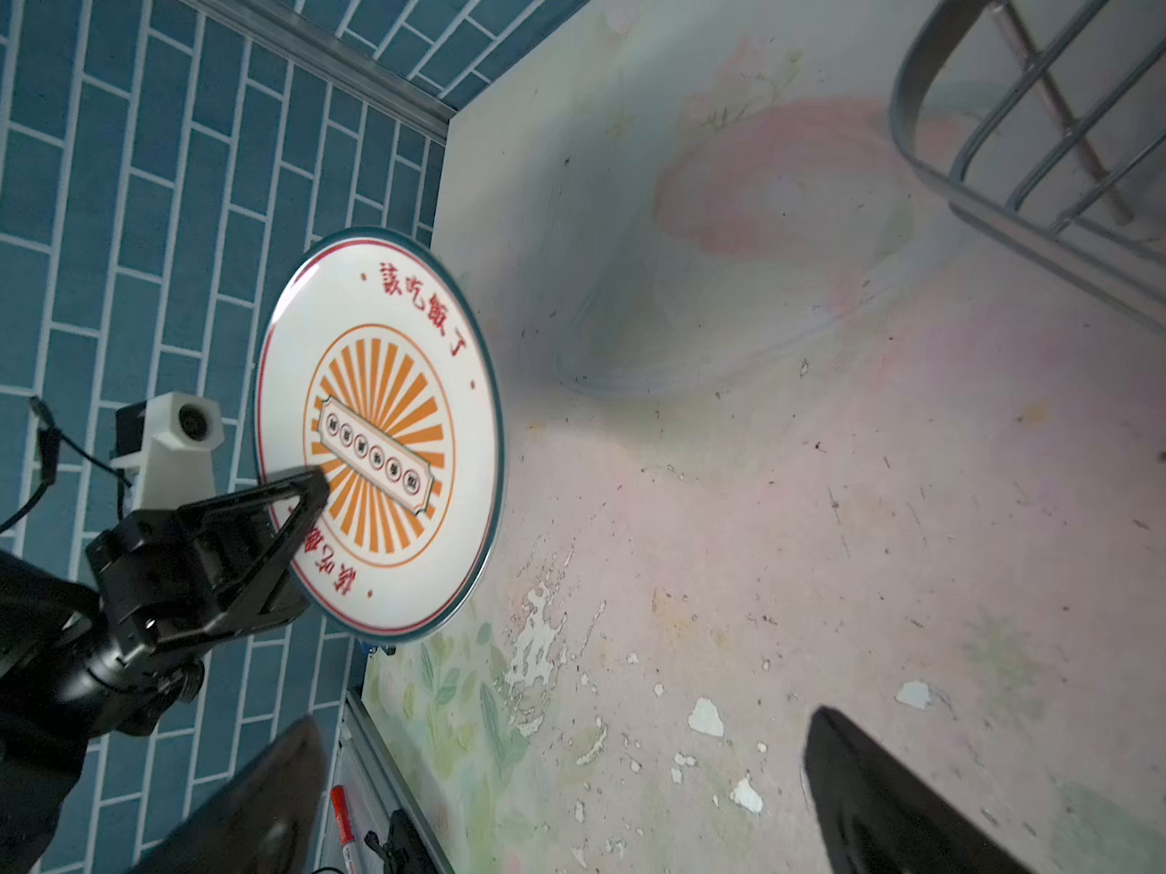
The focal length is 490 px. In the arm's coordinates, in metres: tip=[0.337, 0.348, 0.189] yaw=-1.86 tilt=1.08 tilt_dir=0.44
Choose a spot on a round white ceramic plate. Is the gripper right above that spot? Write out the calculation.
Round white ceramic plate: at (374, 380)
Spot straight below the gripper: (888, 659)
Offset right in the image ≈ -0.134 m
Offset up in the image ≈ 0.114 m
Image right, in the arm's axes = (cos(yaw), sin(yaw)) = (cos(-1.86), sin(-1.86)) = (-0.285, -0.958)
Image up, in the arm's axes = (-sin(yaw), cos(yaw)) = (0.958, -0.285)
Move = offset right × image right + offset up × image up = -0.134 × (-0.285, -0.958) + 0.114 × (0.958, -0.285) = (0.147, 0.096) m
New position = tip + move = (0.337, 0.348) + (0.147, 0.096) = (0.484, 0.444) m
Length of the move = √(0.147² + 0.096²) = 0.176 m
Lined up (within 0.02 m)? 0.176 ≥ 0.02, so no
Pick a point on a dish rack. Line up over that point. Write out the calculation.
Dish rack: at (1089, 234)
Spot straight below the gripper: (888, 659)
Offset right in the image ≈ 0.083 m
Offset up in the image ≈ 0.136 m
Image right, in the arm's axes = (cos(yaw), sin(yaw)) = (cos(-1.86), sin(-1.86)) = (-0.285, -0.958)
Image up, in the arm's axes = (-sin(yaw), cos(yaw)) = (0.958, -0.285)
Move = offset right × image right + offset up × image up = 0.083 × (-0.285, -0.958) + 0.136 × (0.958, -0.285) = (0.107, -0.118) m
New position = tip + move = (0.337, 0.348) + (0.107, -0.118) = (0.444, 0.230) m
Length of the move = √(0.107² + (-0.118)²) = 0.159 m
Lined up before the move (within 0.02 m)? 0.159 ≥ 0.02, so no
